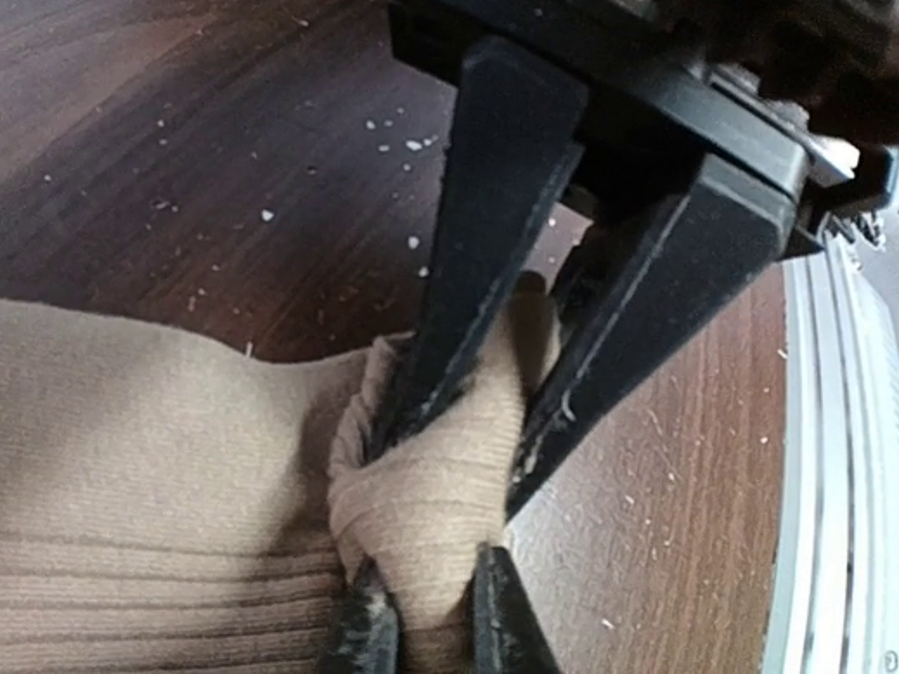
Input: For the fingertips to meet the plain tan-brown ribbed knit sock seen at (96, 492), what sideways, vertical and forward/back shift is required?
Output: left by 59 mm / up by 17 mm / back by 3 mm
